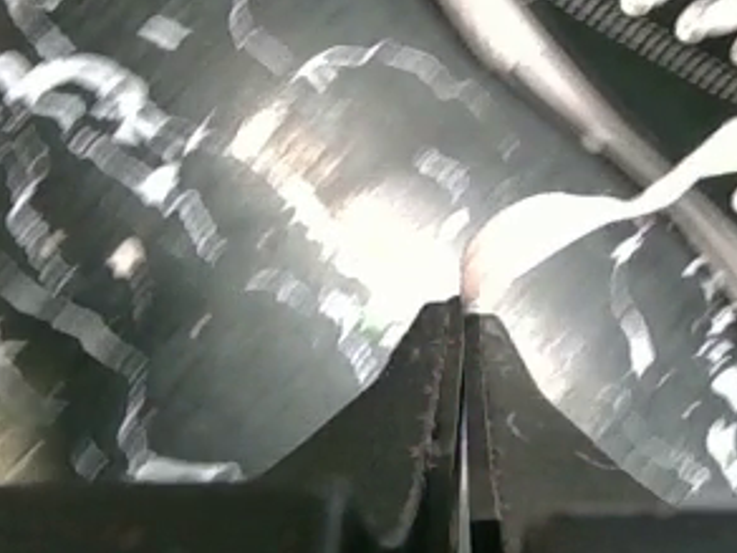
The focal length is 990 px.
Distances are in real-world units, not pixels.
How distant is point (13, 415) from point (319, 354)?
78 mm

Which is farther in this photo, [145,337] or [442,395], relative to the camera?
[145,337]

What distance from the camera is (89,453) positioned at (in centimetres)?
26.4

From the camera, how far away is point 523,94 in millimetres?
288

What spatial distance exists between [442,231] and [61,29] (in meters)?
0.115

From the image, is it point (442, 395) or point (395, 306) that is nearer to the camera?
point (442, 395)

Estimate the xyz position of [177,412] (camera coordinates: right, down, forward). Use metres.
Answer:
(-0.049, 0.035, 0.269)

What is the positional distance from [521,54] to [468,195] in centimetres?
4.4

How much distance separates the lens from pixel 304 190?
27.3 cm

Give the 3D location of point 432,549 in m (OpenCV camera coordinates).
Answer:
(0.005, 0.020, 0.075)

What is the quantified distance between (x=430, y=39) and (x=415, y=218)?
0.052m

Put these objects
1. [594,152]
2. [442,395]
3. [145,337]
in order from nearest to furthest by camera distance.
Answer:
1. [442,395]
2. [145,337]
3. [594,152]

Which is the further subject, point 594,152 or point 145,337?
point 594,152

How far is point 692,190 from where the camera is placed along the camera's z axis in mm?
273

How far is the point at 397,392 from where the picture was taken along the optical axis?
0.108m

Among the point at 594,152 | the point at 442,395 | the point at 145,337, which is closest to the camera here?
the point at 442,395

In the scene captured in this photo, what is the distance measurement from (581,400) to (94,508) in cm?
27.6

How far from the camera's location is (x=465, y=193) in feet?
0.938

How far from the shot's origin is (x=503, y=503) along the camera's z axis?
0.078 metres

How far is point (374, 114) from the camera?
27.7 centimetres

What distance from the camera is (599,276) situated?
29.9 cm

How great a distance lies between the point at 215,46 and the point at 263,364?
86 millimetres

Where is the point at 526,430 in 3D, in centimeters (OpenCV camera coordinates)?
(1.5, 1.5, 9.6)
